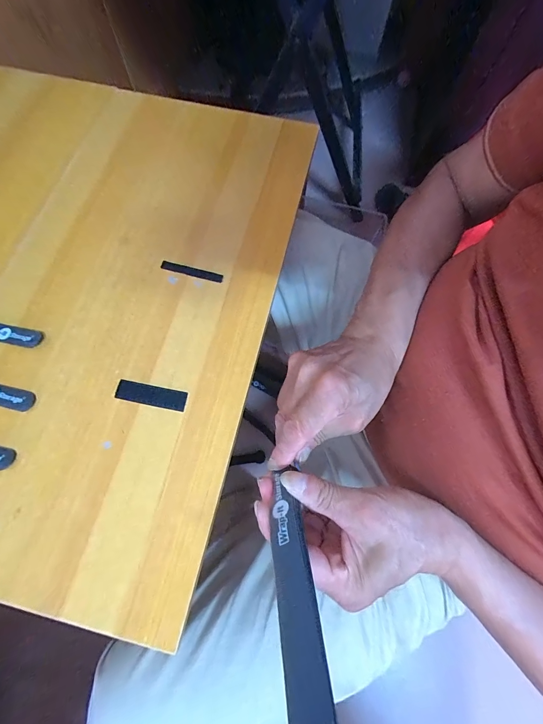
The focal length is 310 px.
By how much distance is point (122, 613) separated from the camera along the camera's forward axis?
24.4cm

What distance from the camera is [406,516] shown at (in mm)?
201

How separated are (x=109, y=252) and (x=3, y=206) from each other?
0.567ft

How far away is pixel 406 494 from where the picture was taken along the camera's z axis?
0.213 m

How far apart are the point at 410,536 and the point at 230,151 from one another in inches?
19.40

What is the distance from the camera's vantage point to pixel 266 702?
24.8 cm

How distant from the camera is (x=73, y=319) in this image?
322mm

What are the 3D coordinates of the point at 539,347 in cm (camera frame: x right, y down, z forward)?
(16.9, -0.9, 19.2)

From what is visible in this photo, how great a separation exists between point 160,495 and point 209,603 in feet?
0.368

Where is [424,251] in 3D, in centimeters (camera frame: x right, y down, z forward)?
(14.9, -10.8, 29.8)

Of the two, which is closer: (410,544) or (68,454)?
(410,544)

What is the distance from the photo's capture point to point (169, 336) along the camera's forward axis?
12.50 inches

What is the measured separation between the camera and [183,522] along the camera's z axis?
26.7 cm

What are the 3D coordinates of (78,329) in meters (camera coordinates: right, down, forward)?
(-0.202, -0.034, 0.319)

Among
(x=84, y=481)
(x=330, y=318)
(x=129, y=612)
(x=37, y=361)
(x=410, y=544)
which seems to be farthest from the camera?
(x=330, y=318)

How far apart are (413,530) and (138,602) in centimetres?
22.2

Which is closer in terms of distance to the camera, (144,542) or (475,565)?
(475,565)

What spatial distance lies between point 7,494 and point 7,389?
9.7 centimetres

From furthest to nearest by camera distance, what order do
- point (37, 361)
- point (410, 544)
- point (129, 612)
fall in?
point (37, 361) > point (129, 612) > point (410, 544)

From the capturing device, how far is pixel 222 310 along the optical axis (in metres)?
0.329

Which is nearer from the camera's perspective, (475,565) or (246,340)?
(475,565)

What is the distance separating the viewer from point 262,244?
0.356m

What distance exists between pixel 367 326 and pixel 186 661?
321 millimetres
